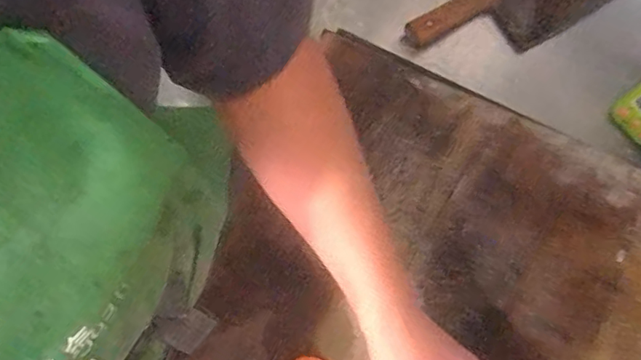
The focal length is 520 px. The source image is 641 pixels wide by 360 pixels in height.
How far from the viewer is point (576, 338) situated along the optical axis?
494mm

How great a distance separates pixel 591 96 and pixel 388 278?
0.384m

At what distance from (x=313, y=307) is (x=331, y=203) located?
165 millimetres

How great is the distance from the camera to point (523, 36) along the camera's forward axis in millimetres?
603

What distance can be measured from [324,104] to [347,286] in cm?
13.2

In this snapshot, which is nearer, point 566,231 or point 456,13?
point 566,231

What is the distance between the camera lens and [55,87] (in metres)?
0.194

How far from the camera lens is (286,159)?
1.198ft

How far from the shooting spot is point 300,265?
1.640 feet

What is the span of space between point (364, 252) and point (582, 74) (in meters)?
0.400

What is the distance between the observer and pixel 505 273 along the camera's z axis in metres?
0.505

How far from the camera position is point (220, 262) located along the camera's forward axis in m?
0.503

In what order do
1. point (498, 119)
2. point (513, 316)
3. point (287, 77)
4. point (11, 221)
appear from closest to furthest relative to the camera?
point (11, 221), point (287, 77), point (513, 316), point (498, 119)

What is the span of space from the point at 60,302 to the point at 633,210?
0.517m

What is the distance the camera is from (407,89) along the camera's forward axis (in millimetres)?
541

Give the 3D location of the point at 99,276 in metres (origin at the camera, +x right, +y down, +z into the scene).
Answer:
(-0.106, 0.046, 0.254)

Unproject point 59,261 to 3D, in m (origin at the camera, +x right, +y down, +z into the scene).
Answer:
(-0.120, 0.038, 0.244)

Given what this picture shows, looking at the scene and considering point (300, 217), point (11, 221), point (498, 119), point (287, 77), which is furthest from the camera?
point (498, 119)

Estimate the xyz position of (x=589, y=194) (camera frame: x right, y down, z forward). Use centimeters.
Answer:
(27.5, 1.4, 52.6)

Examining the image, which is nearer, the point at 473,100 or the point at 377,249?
the point at 377,249

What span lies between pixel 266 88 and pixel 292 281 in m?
0.220

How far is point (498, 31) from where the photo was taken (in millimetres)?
605

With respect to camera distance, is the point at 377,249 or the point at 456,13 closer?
the point at 377,249
